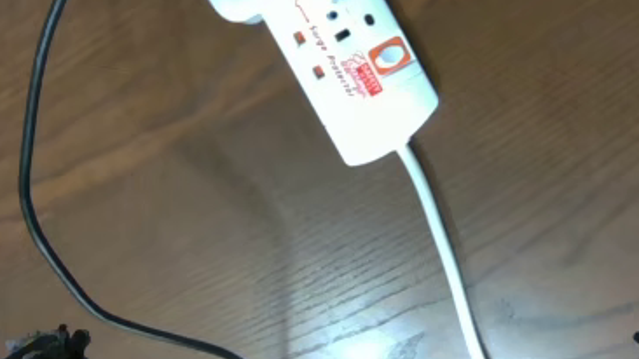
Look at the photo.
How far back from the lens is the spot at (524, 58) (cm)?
It's about 32.5 centimeters away.
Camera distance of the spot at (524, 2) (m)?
I'd estimate 0.319 meters.
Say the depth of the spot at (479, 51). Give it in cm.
Around 32.8 centimeters.
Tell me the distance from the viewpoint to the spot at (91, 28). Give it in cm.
About 36.5 centimeters.
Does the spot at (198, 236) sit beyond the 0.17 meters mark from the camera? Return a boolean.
True
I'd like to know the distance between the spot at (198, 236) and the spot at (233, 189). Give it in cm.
roughly 4.1 centimeters
